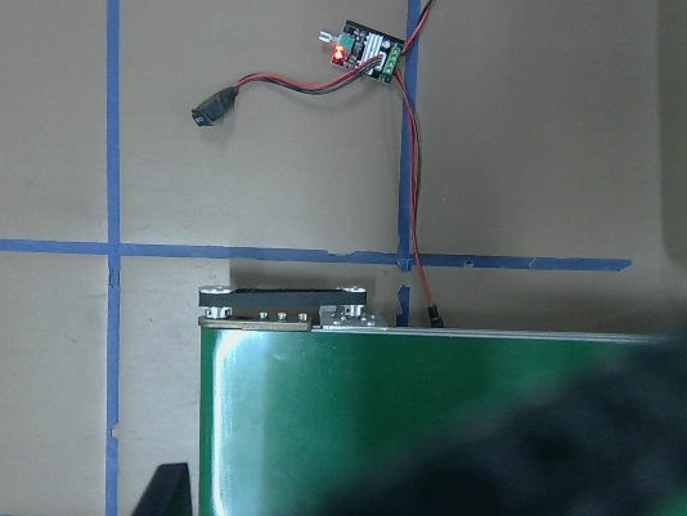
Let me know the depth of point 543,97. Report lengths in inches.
19.1 inches
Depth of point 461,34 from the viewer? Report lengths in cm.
48.1 centimeters
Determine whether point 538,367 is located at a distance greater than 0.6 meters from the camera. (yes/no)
No
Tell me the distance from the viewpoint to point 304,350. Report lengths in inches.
16.7 inches
